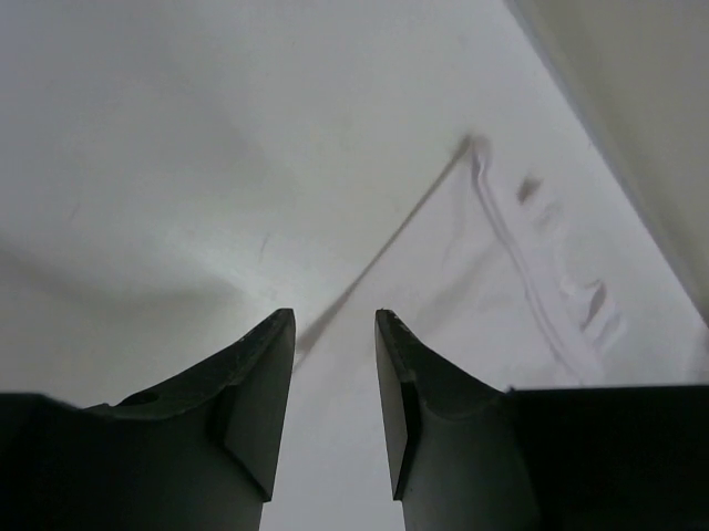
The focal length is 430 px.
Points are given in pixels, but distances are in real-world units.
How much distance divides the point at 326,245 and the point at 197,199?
0.069 m

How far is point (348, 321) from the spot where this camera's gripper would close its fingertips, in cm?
8.8

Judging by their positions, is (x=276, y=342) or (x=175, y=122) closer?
(x=276, y=342)

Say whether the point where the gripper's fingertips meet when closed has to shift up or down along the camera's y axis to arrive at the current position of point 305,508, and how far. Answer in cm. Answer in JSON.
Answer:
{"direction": "down", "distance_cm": 10.9}

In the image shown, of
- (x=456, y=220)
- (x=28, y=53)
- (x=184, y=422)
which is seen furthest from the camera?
(x=456, y=220)

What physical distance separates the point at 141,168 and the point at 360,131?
115 mm

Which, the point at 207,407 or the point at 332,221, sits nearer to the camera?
the point at 207,407

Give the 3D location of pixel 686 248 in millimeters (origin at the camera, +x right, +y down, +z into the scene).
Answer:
(370, -25, 465)

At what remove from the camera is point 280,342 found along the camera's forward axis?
129 mm

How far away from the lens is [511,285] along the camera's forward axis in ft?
1.046

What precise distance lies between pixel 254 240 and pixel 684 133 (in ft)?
1.182

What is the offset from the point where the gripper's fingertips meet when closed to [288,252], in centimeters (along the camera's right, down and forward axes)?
(-2.4, -2.6, 6.5)

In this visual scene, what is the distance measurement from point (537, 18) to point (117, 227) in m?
0.320

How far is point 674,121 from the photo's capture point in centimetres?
34.1

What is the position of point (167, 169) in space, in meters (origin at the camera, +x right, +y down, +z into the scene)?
(-0.075, -0.043, 0.182)

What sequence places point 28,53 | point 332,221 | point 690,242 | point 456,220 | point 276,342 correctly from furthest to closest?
point 690,242 > point 456,220 > point 332,221 > point 28,53 > point 276,342

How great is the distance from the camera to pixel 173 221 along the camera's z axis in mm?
184

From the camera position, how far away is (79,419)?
0.131ft

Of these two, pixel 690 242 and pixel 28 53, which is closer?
pixel 28 53

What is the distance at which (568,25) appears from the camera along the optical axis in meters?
0.313

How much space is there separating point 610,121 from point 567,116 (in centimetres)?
4.6

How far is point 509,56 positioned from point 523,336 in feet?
0.677

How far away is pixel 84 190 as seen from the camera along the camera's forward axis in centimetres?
16.5

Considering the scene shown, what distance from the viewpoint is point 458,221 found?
0.930 feet

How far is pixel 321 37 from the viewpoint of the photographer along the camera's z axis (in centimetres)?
22.1

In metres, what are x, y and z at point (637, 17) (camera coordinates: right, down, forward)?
(0.196, -0.171, 0.288)

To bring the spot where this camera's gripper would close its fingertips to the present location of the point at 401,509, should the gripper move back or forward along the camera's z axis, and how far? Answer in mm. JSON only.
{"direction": "back", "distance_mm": 59}
